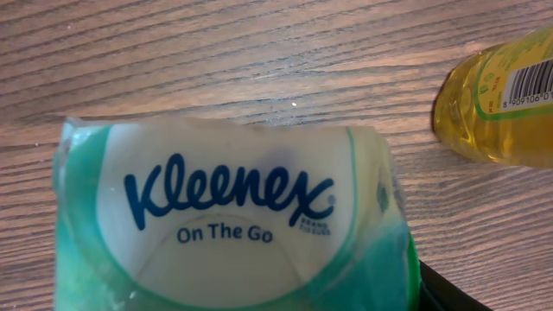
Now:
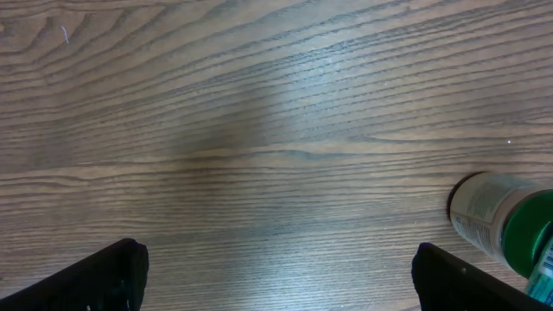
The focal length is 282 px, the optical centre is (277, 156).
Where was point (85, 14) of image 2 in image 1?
out of view
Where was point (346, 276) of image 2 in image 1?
out of view
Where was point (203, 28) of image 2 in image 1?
out of view
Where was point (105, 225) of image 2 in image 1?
out of view
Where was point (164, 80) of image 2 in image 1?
out of view
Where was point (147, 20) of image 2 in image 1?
out of view
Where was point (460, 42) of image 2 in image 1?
out of view
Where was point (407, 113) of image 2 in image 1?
[113, 71]
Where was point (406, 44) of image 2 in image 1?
out of view
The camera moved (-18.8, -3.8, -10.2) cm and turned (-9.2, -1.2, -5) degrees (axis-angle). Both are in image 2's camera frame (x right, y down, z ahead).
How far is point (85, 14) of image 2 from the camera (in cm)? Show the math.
In image 1: out of view, so can't triangulate
Depth by eye ≈ 22.1 cm
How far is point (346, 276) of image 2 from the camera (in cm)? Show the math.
In image 1: out of view, so can't triangulate
Depth by eye ≈ 26.3 cm
